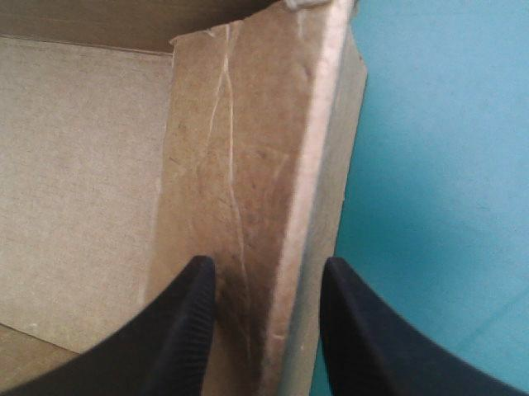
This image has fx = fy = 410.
Gripper needs to go left or right to reach the box @ x=154, y=150?
Left
remaining TCP advance to the box @ x=154, y=150?
Approx. 3.8 inches
